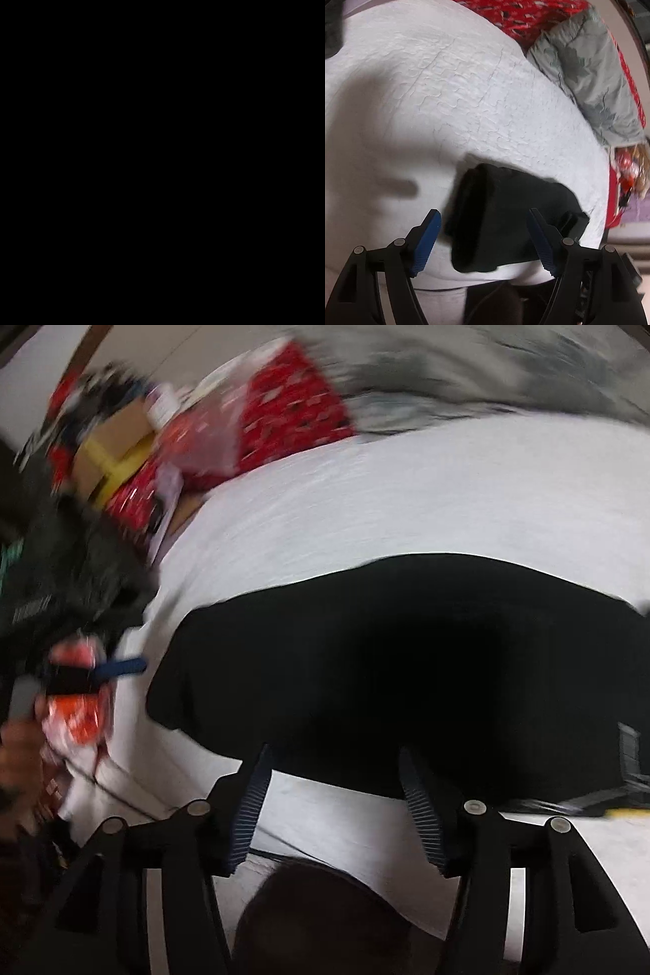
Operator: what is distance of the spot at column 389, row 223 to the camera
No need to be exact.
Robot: 7 inches
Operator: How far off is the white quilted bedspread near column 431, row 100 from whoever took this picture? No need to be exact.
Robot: 9 inches
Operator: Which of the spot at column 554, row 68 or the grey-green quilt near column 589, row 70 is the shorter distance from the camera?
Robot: The grey-green quilt near column 589, row 70
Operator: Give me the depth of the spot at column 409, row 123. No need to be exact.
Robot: 8 inches
